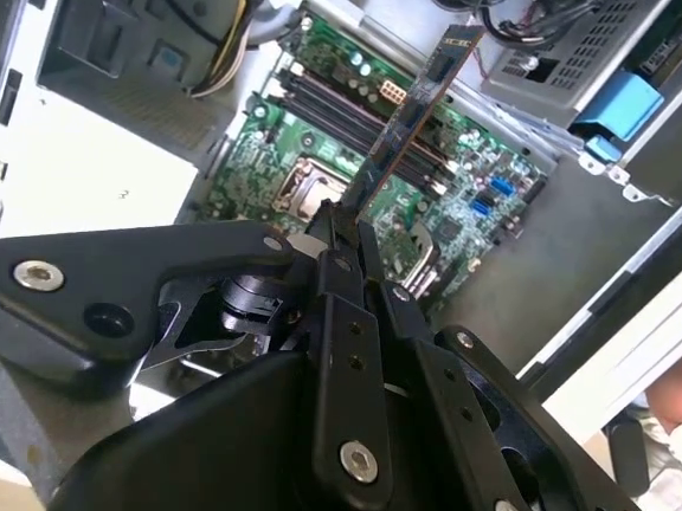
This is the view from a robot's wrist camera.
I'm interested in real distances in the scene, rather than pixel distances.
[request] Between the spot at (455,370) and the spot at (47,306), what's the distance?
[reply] ~7.2 centimeters
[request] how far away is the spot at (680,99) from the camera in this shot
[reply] That's 24.0 centimeters.
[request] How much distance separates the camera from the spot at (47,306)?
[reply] 6.4 centimeters from the camera.
